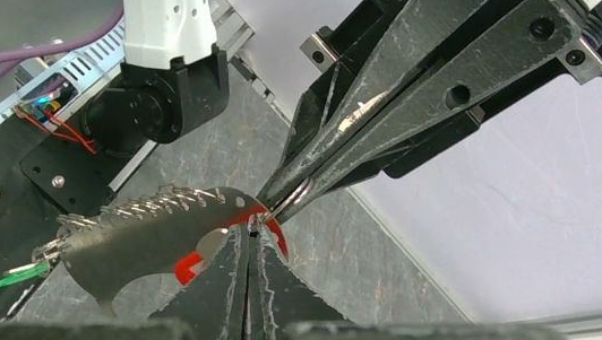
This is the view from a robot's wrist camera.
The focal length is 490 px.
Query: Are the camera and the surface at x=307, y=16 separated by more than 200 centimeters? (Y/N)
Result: N
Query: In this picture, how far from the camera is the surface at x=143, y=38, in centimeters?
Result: ~36.2 centimeters
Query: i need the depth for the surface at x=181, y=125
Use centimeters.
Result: ~38.3 centimeters
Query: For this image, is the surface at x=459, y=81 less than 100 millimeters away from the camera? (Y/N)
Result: N
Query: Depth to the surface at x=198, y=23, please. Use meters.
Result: ~0.373 meters
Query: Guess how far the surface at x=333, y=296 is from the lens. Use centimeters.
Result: ~63.4 centimeters
